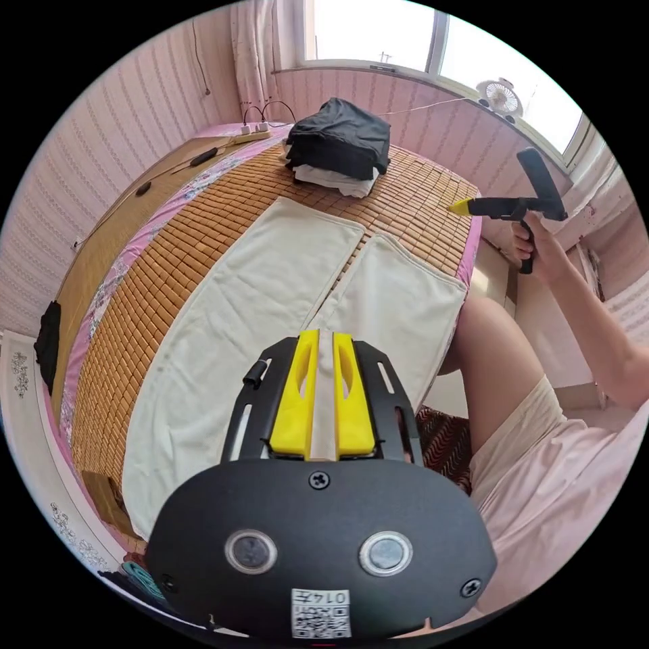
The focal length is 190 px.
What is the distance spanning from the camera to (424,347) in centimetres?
34.9

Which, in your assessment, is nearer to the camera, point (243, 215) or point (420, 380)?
point (420, 380)

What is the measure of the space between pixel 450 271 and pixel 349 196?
35.1cm

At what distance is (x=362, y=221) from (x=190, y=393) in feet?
1.879

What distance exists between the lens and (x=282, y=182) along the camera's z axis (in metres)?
0.494

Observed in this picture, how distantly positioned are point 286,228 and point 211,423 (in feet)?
1.547

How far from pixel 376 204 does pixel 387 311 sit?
0.334 meters

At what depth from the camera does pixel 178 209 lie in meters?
0.487

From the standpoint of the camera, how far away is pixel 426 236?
43.2cm

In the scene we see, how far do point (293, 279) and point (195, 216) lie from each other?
0.457 m

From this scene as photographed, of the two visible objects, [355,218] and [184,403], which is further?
[355,218]

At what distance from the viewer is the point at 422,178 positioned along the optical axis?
20.62 inches

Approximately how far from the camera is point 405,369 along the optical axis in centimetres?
33.8

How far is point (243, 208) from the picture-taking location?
1.523 feet

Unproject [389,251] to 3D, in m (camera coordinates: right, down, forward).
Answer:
(0.148, -0.187, 0.413)

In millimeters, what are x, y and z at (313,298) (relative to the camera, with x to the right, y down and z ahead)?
(-28, -63, 375)

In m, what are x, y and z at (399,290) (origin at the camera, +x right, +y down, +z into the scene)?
(0.153, -0.085, 0.383)

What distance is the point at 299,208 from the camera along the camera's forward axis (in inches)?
17.63

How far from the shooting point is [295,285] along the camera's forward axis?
0.383 m

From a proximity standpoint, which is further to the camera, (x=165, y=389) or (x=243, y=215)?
(x=243, y=215)

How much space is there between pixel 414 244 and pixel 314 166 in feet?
1.197
